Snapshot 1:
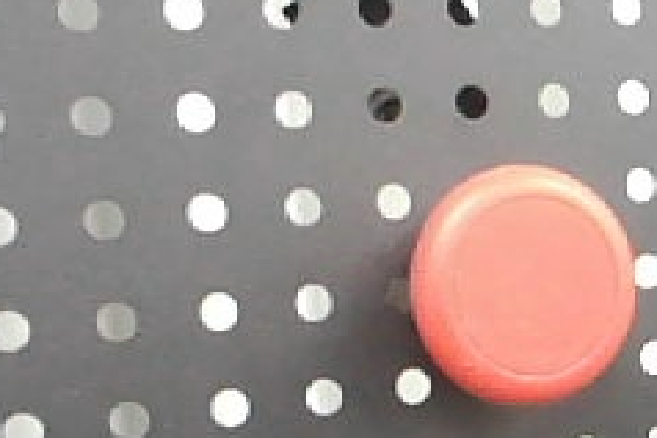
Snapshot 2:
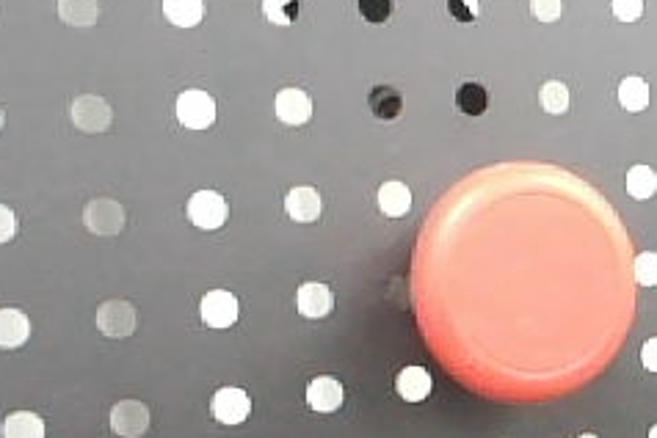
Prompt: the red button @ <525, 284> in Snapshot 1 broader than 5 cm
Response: No.

